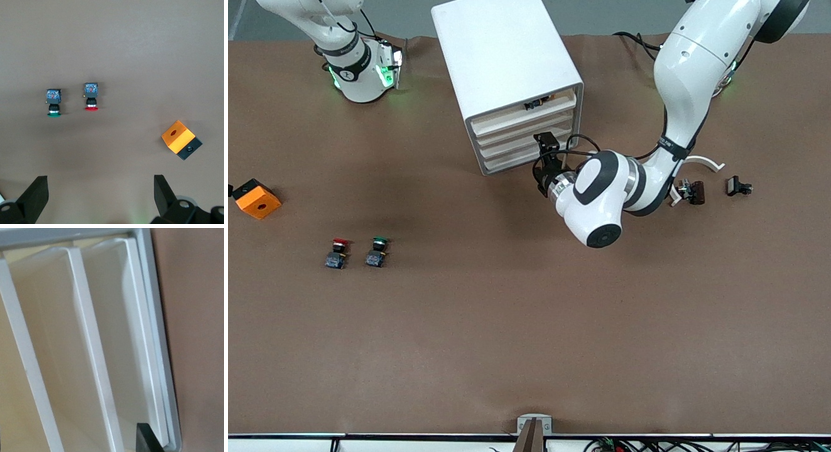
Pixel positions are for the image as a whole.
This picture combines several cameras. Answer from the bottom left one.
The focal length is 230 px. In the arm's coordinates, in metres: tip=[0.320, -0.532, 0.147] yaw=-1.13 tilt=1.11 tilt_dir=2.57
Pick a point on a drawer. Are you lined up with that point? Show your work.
Drawer: pixel (87, 357)
Going straight down, the gripper lands at: (205, 365)
Offset right in the image: about -0.074 m
Offset up in the image: about 0.001 m
Image right, in the arm's axes = (cos(yaw), sin(yaw)) = (cos(-1.13), sin(-1.13)) = (0.427, -0.904)
Image up, in the arm's axes = (-sin(yaw), cos(yaw)) = (0.904, 0.427)
Move = offset right * image right + offset up * image up = -0.074 * (0.427, -0.904) + 0.001 * (0.904, 0.427) = (-0.031, 0.067) m
New position = tip + move = (0.320, -0.532) + (-0.031, 0.067) = (0.289, -0.465) m
Distance to move = sqrt((-0.031)^2 + 0.067^2) = 0.074 m
Lined up (within 0.02 m)? 0.074 >= 0.02, so no
